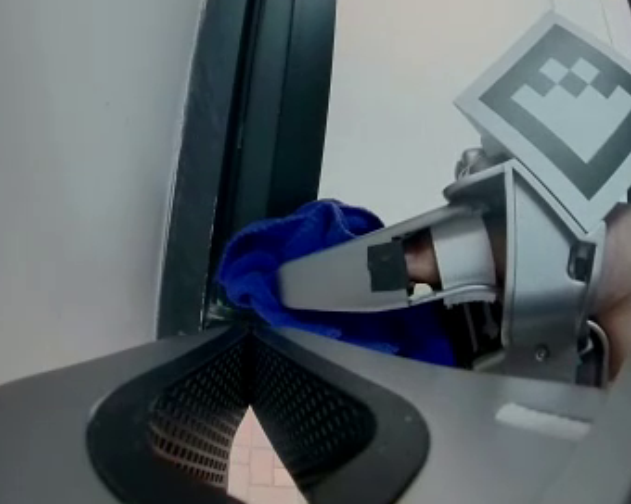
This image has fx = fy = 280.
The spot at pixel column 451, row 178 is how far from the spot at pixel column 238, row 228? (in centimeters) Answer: It comes to 24.7 centimeters.
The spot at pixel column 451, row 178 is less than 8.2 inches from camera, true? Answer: no
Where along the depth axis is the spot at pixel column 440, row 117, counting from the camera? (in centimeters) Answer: I'd estimate 29.2 centimeters.
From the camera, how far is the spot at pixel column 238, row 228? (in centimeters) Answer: I'd say 19.9 centimeters.
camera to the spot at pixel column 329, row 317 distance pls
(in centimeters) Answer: I'd estimate 14.6 centimeters.
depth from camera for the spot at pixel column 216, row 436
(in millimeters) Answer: Roughly 91 millimeters from the viewpoint.
